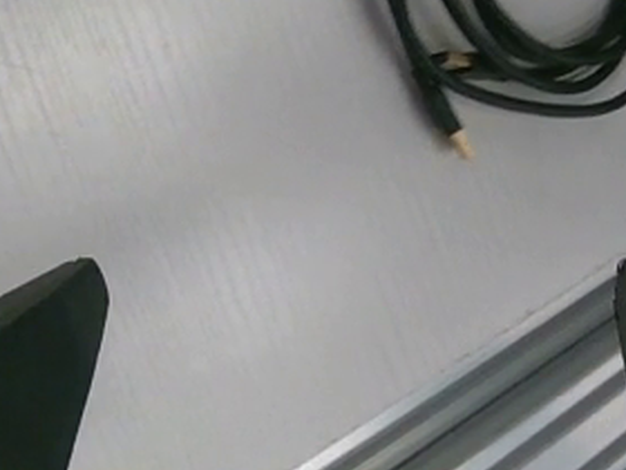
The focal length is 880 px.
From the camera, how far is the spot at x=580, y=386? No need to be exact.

390 mm

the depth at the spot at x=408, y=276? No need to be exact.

337 mm

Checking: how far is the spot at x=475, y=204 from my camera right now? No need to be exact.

349 mm

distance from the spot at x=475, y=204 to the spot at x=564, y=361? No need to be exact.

90 mm

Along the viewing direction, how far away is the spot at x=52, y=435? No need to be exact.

130 mm

